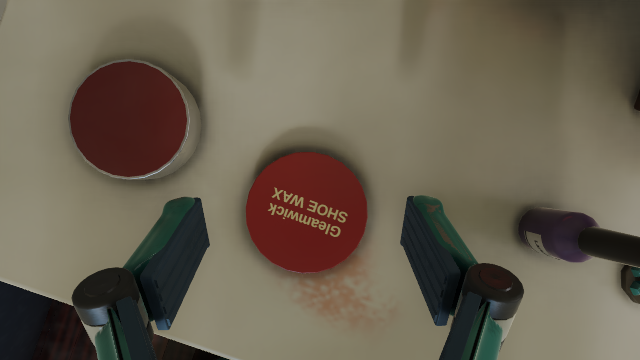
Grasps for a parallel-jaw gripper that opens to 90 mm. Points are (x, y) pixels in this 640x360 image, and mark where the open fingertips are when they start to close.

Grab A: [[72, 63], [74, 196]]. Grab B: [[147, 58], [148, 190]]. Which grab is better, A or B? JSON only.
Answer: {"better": "B", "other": "slips"}

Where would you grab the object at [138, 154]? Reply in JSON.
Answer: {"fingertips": [[121, 196], [165, 52]]}

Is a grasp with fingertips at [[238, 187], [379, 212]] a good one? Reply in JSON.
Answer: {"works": true}

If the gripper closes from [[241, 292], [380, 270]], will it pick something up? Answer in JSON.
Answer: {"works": false, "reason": "slips"}

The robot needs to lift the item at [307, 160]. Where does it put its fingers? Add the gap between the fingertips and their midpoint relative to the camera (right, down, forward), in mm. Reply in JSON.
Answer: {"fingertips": [[231, 201], [381, 221]], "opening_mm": 90, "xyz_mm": [-8, 19, 194]}

